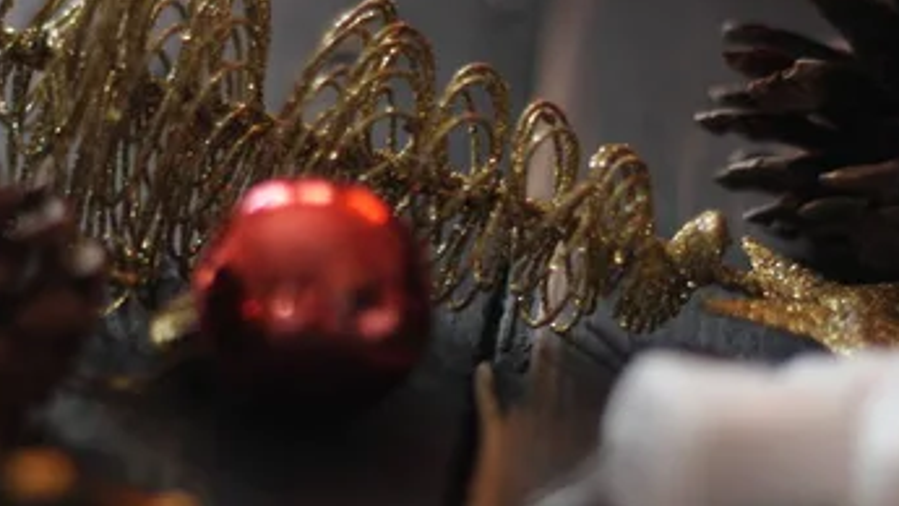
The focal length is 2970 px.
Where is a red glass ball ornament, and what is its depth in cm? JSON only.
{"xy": [313, 296], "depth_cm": 31.2}
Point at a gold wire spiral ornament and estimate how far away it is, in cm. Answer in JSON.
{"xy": [355, 110], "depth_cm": 33.9}
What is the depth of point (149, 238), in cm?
34.0
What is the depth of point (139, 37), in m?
0.328
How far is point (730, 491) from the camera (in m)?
0.297
